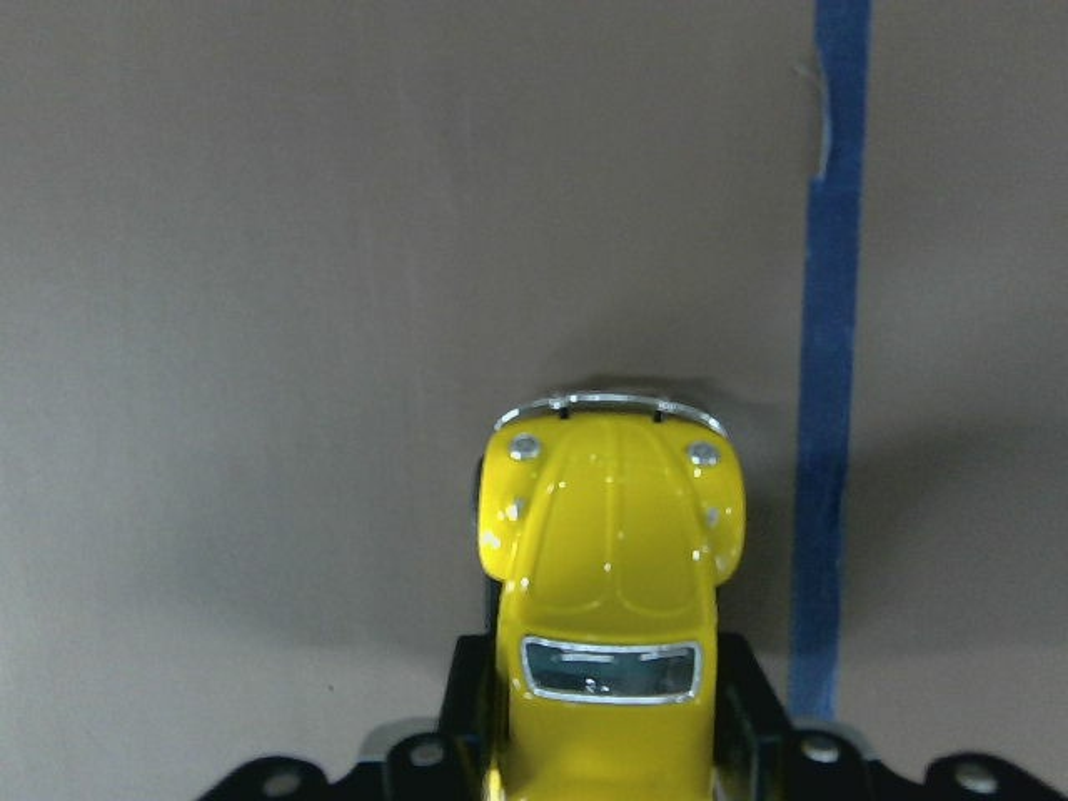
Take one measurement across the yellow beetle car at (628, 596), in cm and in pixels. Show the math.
Actual size ≈ 3.6 cm
Endpoints: (499, 596), (715, 596)
Apparent size = 715 - 499 = 216 px
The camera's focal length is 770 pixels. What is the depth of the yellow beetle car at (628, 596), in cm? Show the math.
Distance = focal length * actual size / apparent size = 770 * 3.6 / 216 = 12.8 cm
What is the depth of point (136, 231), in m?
0.149
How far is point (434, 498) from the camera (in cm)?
15.8
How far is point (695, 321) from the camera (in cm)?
15.0
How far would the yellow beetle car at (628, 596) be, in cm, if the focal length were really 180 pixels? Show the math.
Distance = focal length * actual size / apparent size = 180 * 3.6 / 216 = 3.0 cm
